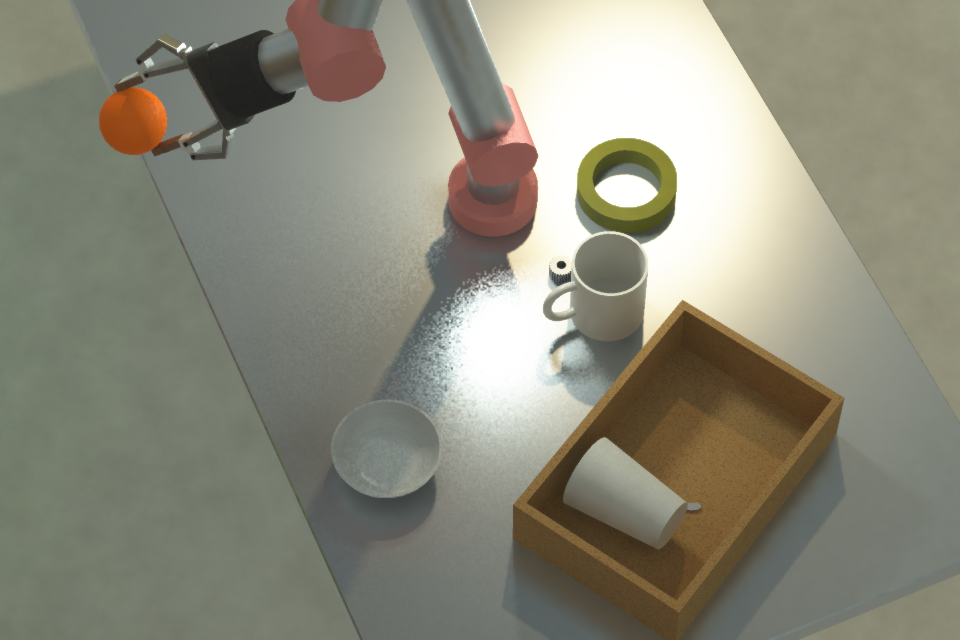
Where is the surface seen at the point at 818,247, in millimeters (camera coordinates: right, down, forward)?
(369, -79, 2967)

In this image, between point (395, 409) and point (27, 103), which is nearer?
point (395, 409)

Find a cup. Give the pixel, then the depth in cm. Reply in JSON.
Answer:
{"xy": [624, 495], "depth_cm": 272.5}

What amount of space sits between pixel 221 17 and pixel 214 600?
797 millimetres

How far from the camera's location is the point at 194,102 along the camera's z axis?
3.072 m

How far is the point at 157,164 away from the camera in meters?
3.027

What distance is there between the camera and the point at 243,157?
3032 millimetres

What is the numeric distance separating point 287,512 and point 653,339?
89.3 centimetres

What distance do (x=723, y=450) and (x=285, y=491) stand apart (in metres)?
0.911

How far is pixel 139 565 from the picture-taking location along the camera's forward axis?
3526 millimetres

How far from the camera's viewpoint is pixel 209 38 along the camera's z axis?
3.119 metres

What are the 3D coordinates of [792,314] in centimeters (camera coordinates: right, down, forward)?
(33.5, -0.6, 292.2)

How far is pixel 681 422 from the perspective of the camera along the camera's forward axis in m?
2.849

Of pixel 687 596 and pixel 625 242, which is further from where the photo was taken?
pixel 625 242

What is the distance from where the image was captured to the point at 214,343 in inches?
145.74

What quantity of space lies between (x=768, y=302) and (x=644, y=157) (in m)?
0.220

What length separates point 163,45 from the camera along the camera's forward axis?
8.586 ft

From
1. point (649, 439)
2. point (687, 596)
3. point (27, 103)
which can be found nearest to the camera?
point (687, 596)
